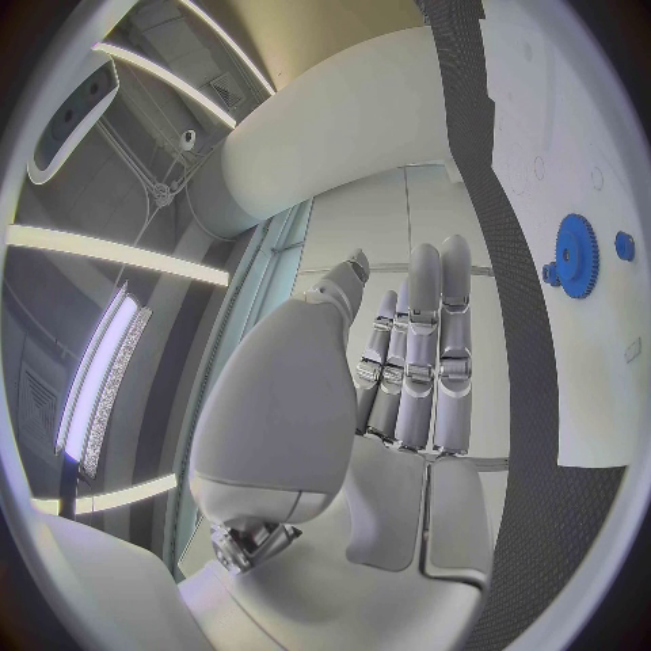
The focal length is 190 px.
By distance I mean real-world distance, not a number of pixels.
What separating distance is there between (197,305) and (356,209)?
5.000 feet

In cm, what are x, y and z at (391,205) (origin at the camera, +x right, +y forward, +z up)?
(47.4, 124.7, 73.7)

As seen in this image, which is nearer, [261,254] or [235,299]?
[235,299]

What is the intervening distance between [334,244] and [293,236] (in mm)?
1096

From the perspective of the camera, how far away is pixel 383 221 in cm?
122.3

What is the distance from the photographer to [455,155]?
0.37 m

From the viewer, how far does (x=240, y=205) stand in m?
1.45

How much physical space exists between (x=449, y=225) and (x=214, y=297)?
189.2cm

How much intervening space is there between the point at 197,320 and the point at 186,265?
1.613 feet

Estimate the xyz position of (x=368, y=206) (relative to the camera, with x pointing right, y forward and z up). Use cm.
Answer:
(31.4, 134.3, 76.6)

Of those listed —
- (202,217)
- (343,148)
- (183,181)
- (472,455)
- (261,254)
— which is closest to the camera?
(472,455)

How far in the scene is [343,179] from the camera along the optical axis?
1.17 metres

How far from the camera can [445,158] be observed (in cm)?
79.8

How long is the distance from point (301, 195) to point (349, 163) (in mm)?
469

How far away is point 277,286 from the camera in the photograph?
187.9cm

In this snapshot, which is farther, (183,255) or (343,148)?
(183,255)

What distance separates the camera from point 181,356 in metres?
1.21

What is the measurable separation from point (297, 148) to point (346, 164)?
337 mm

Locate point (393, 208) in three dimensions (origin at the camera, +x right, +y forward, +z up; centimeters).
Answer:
(48.6, 122.7, 70.9)

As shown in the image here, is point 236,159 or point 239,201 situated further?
point 239,201

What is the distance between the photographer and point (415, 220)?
1.12 meters

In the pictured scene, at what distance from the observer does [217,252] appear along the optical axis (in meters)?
1.79

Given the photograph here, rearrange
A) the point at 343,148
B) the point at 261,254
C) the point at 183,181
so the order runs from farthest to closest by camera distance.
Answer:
the point at 261,254 > the point at 183,181 > the point at 343,148
